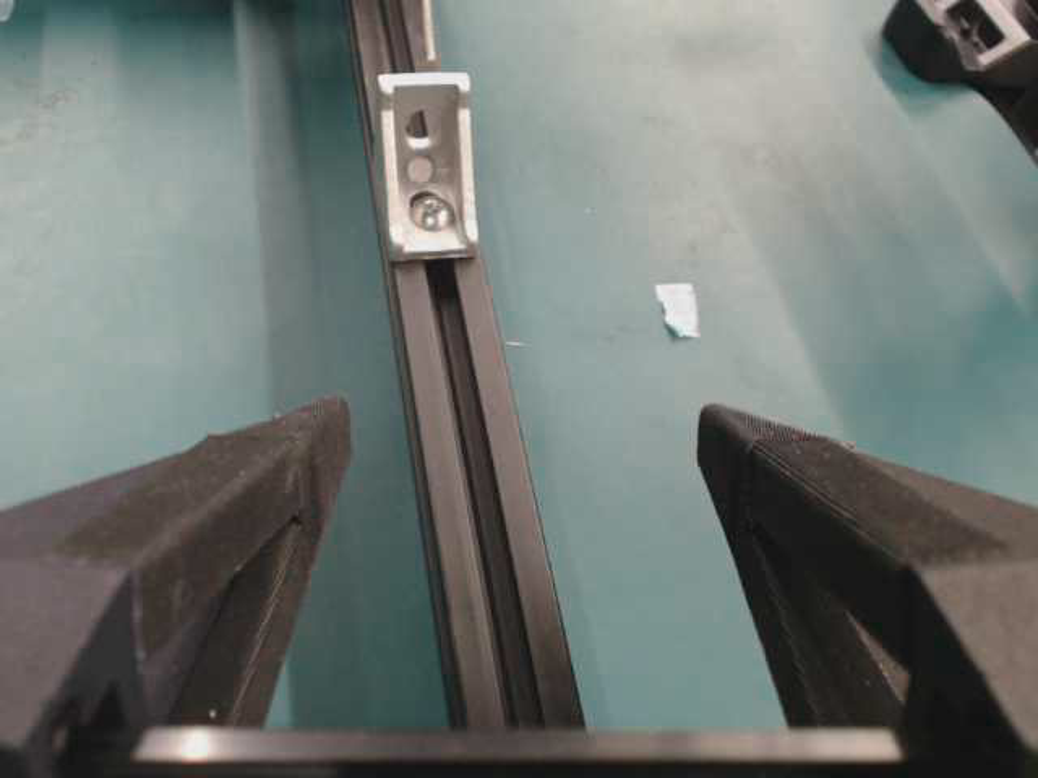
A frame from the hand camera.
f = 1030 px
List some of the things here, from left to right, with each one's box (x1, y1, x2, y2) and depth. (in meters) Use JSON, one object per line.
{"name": "silver metal bracket", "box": [378, 71, 478, 261], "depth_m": 0.223}
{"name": "white paper scrap", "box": [655, 284, 701, 339], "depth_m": 0.272}
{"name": "black plastic part", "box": [884, 0, 1038, 154], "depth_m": 0.348}

